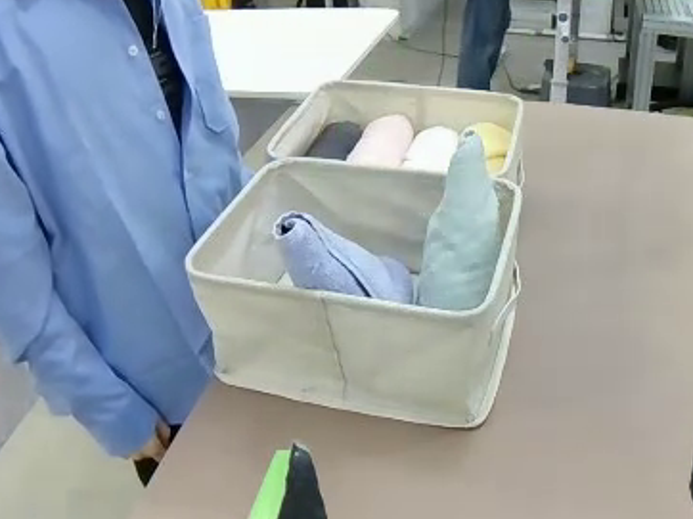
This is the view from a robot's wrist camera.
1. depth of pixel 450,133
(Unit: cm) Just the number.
91.5
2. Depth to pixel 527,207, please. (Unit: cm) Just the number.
89.8
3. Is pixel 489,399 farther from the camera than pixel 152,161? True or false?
False.
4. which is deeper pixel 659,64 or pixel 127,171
pixel 659,64
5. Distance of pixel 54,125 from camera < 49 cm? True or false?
False.
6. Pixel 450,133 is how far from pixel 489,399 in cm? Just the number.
41.7
